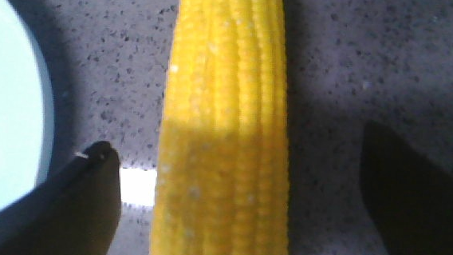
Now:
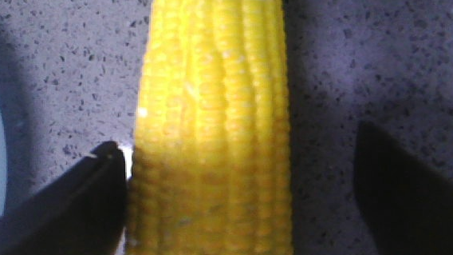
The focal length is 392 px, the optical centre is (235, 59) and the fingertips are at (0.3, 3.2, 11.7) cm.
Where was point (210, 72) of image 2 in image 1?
[226, 34]
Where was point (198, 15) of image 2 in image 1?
out of view
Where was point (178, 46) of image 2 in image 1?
[202, 16]
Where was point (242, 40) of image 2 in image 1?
[250, 12]
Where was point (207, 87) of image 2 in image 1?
[224, 45]
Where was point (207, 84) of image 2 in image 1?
[224, 43]
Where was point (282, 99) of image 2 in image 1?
[281, 63]
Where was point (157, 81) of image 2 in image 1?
[186, 43]
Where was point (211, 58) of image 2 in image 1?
[228, 24]
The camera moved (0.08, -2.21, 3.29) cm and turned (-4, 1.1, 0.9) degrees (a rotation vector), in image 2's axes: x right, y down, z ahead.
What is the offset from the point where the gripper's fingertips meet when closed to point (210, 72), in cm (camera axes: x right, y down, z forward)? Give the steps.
Same point in image 1: (226, 34)
Lens distortion: small
With the camera's turn undone = (226, 34) rotated by (4, -1.1, -0.9) degrees = (218, 7)
Shift in y = 7 - 72 = -65 px
Pixels from centre = 7 - 59 = -52 px
Depth = (focal length * move down - pixels from centre * move ahead) / shift = (392 * (-2.21) - (-52) * 3.29) / (-65) = (-866.32 - (-171.08)) / (-65) = -695.24 / (-65) = 10.7 cm
Right of the camera = (x - centre x) * depth / focal length = (210 - 235) * 10.7 / 392 = -0.7 cm
Down from the camera = (y - centre y) * depth / focal length = (72 - 59) * 10.7 / 392 = 0.4 cm
Offset = (right, down, depth) - fingertips = (-0.7, 0.4, 10.7) - (0.3, 3.2, 11.7) = (-1.0, -2.8, -1.0) cm
Would the fingertips close on that exact spot? no
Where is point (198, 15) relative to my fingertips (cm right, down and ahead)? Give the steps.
Same point in image 1: out of view, so can't triangulate
Depth ~ 11.1 cm
Right of the camera = (x - centre x) * depth / focal length = (198 - 235) * 11.1 / 392 = -1.0 cm
Down from the camera = (y - centre y) * depth / focal length = (15 - 59) * 11.1 / 392 = -1.2 cm
Offset = (right, down, depth) - fingertips = (-1.0, -1.2, 11.1) - (0.3, 3.2, 11.7) = (-1.3, -4.4, -0.6) cm
Would the fingertips close on that exact spot? no
